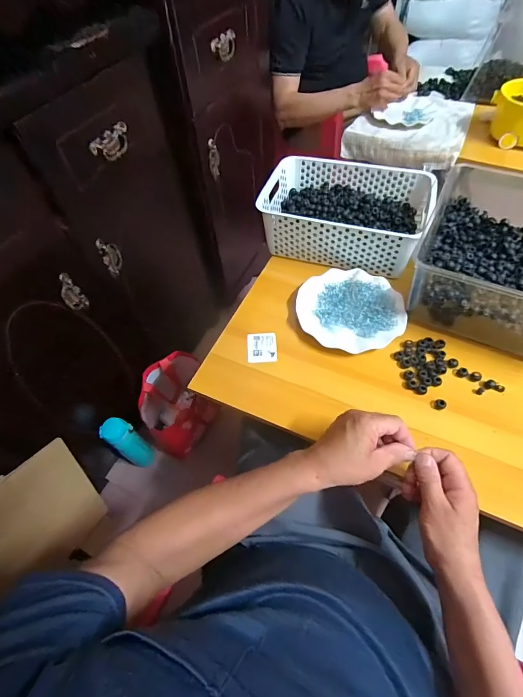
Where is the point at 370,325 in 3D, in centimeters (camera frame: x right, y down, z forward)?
(18.7, -4.0, 59.4)

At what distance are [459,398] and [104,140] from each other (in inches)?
28.06

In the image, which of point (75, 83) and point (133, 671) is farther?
point (75, 83)

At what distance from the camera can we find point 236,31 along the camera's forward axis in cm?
73.3

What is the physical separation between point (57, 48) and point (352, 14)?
99.8 centimetres

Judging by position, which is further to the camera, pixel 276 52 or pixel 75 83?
pixel 276 52

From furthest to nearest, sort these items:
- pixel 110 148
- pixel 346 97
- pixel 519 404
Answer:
1. pixel 346 97
2. pixel 110 148
3. pixel 519 404

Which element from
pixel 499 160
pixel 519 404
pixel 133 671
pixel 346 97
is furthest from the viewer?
pixel 346 97

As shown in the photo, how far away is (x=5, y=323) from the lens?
57.2 centimetres

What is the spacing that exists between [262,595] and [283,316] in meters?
0.428

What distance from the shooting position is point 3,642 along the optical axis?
0.718ft

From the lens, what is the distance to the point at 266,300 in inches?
25.86

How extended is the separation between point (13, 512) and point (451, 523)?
0.669 meters

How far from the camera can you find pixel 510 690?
301mm

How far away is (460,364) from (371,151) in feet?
2.369

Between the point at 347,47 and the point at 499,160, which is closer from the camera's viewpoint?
the point at 499,160

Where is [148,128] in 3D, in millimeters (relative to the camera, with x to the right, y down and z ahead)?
(-223, -434, 684)

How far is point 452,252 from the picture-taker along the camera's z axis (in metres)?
0.641

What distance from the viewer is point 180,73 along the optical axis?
2.156 feet

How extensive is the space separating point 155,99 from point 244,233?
1.577 feet

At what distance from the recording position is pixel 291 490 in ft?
1.275

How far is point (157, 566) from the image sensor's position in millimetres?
367

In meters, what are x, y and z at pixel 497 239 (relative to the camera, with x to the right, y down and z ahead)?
(0.437, -0.202, 0.644)
